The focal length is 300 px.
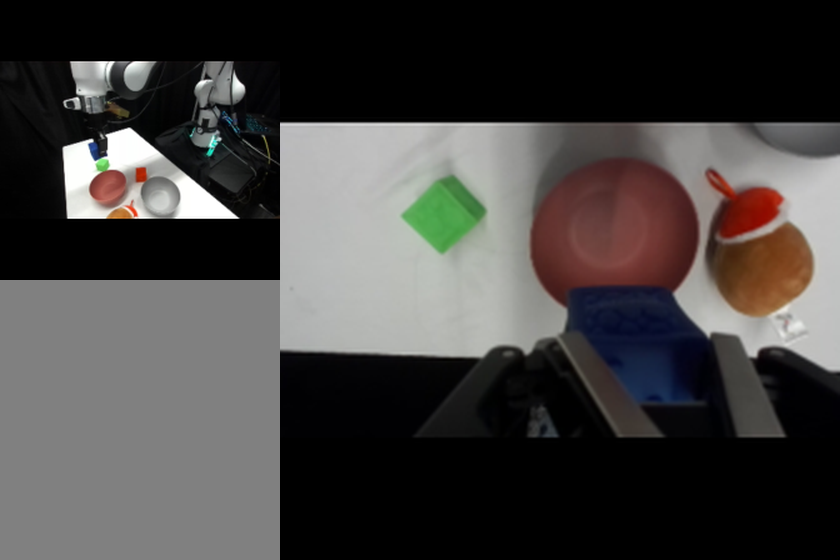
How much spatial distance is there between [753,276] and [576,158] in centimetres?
22.9

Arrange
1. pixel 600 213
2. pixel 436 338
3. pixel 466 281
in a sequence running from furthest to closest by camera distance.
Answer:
pixel 436 338 → pixel 466 281 → pixel 600 213

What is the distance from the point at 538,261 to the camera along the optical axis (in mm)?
336

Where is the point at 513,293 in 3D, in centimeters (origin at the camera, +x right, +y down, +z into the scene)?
(-6.3, 1.3, 40.2)

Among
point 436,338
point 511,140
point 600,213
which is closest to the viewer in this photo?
point 511,140

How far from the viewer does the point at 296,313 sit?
410mm

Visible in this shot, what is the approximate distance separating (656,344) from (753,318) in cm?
38.5

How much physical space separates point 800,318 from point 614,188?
0.330m

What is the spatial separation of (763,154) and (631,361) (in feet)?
1.128

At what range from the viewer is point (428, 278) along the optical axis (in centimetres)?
39.2

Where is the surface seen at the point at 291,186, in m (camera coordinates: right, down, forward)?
(-0.307, -0.111, 0.344)

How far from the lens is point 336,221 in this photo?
361 millimetres

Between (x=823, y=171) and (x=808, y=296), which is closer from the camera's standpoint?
(x=823, y=171)

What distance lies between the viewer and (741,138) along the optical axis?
13.01 inches

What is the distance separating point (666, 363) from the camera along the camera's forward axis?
117mm

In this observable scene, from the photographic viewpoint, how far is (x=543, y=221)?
32.8 cm

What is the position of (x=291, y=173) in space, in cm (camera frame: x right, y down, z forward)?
(-30.2, -12.4, 33.9)

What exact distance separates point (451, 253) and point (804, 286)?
0.399 meters

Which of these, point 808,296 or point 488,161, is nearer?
point 488,161

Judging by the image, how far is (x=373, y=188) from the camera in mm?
346

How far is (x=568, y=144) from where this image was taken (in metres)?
0.330

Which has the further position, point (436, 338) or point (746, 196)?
point (436, 338)

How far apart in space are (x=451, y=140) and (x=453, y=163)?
2.3 centimetres
